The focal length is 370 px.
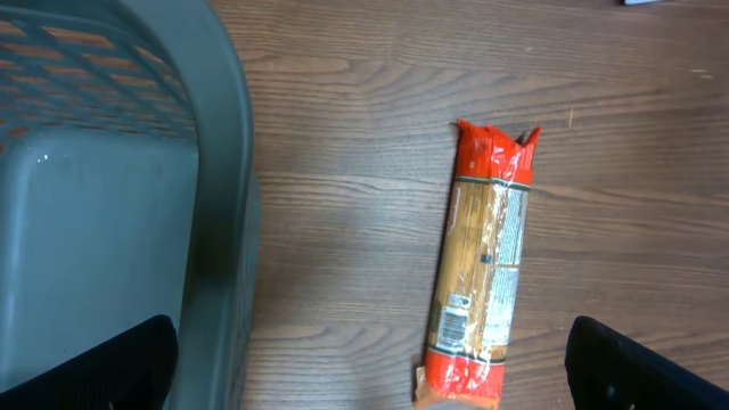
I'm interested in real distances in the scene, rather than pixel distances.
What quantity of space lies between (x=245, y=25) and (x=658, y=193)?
49.9cm

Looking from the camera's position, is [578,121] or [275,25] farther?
[578,121]

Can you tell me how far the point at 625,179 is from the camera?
1.384ft

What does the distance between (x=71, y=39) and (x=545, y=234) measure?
16.94 inches

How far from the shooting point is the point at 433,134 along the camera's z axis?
402 mm

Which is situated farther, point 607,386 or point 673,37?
point 673,37

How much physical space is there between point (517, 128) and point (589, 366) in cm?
37.3

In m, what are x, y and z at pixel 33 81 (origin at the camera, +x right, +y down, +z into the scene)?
(-0.197, -0.074, 0.218)

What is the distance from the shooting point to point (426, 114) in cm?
40.1

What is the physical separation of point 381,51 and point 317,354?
332 millimetres

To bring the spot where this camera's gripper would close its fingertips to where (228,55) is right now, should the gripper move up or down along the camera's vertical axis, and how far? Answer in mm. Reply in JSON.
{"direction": "up", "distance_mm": 85}

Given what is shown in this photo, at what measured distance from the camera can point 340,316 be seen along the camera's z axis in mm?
398

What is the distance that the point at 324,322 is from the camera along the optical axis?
0.40 metres

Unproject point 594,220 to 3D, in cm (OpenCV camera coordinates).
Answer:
(26.1, 1.6, 42.0)

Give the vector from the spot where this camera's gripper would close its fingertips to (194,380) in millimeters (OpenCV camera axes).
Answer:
(-61, 29, 37)

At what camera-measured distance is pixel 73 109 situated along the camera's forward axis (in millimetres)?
282

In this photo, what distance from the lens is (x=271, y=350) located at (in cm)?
39.3

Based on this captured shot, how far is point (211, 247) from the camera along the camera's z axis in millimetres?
130

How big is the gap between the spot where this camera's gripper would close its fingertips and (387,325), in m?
0.32

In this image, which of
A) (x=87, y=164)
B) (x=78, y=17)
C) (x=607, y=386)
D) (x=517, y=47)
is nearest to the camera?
(x=607, y=386)

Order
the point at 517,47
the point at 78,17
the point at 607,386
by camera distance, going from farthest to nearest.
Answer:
1. the point at 517,47
2. the point at 78,17
3. the point at 607,386

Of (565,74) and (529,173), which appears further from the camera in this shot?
(565,74)

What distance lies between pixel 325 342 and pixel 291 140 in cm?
21.8

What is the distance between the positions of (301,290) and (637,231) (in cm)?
38.9

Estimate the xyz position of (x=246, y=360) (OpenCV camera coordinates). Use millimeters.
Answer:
(-126, 164, 391)

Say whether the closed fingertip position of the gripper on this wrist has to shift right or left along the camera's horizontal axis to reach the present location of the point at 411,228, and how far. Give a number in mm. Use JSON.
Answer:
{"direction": "right", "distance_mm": 51}

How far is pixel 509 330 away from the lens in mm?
381
